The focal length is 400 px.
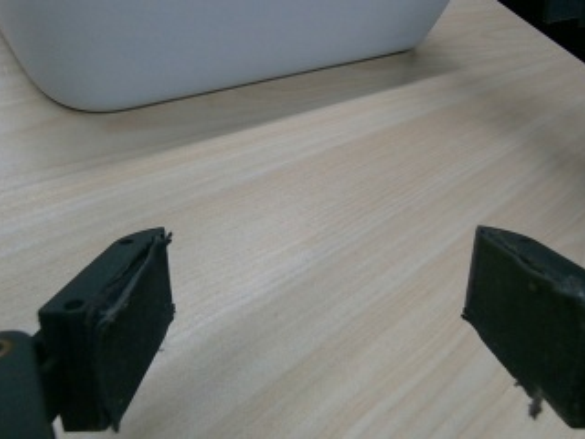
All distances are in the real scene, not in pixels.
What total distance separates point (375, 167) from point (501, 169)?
104 millimetres

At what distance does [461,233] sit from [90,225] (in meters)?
0.184

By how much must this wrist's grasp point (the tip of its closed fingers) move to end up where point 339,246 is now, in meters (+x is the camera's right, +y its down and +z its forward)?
(0.013, 0.005, 0.073)

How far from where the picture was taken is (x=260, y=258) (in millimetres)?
169

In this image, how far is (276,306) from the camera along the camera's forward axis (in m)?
0.158

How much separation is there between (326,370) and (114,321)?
0.329 ft

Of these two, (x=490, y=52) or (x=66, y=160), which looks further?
(x=490, y=52)

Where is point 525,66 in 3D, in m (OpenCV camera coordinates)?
(0.235, -0.154, 0.400)

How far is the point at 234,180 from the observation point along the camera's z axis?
0.626 feet

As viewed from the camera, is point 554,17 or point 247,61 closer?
point 247,61

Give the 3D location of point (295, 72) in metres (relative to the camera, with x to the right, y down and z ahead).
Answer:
(0.002, -0.093, 0.251)

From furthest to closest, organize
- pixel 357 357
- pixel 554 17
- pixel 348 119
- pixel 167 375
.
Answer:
pixel 554 17 > pixel 348 119 > pixel 357 357 > pixel 167 375

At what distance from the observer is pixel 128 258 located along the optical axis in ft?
0.259

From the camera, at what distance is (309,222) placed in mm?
190

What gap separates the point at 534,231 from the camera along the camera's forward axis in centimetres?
24.1

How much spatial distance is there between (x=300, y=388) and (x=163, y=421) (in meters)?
0.047

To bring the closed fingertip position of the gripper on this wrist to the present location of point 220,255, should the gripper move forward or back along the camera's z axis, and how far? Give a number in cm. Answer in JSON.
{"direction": "forward", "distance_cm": 5.1}

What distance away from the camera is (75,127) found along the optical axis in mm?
180

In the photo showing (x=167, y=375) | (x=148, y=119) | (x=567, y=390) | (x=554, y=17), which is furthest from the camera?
(x=554, y=17)

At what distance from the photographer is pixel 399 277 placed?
187mm

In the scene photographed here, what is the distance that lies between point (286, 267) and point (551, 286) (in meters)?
0.112

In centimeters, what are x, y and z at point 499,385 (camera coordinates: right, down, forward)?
(8.9, 7.1, 16.9)

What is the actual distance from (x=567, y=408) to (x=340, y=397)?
0.294ft

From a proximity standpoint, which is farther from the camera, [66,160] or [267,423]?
[66,160]

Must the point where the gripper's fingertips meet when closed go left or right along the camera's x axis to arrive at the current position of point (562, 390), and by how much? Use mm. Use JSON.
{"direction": "right", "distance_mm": 38}

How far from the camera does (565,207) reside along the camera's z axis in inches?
10.53

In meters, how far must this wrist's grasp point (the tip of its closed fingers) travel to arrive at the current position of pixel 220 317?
0.058
